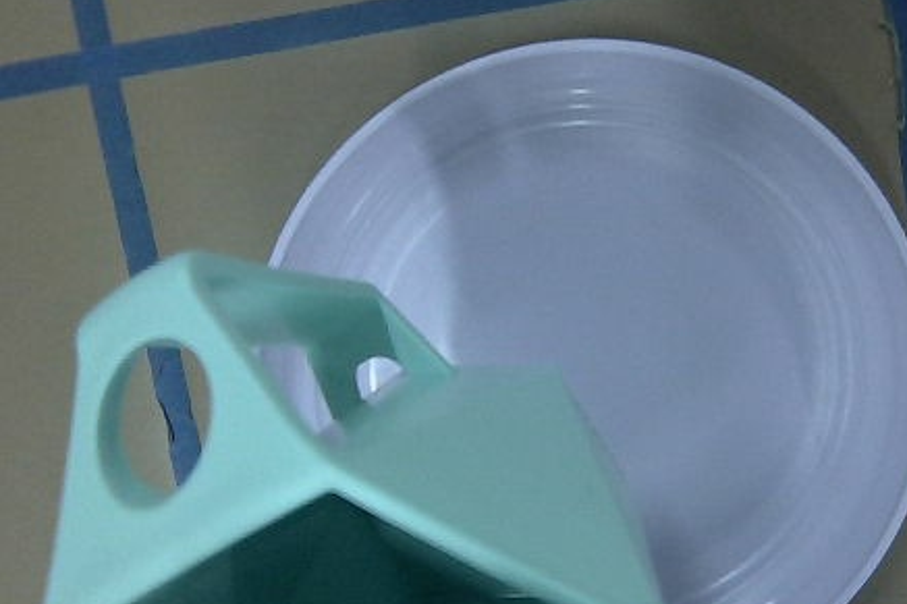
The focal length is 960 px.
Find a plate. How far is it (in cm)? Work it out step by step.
Location: (615, 212)
Opposite edges: (429, 81), (897, 526)
Apparent span = √((897 − 429)² + (526 − 81)²) = 646 px
Real span ≈ 18.7 cm
Depth = focal length × real span / apparent span = 960 × 18.7 / 646 = 27.8 cm
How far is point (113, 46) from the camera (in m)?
0.290
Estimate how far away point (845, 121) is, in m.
0.295
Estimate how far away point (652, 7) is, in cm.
29.0
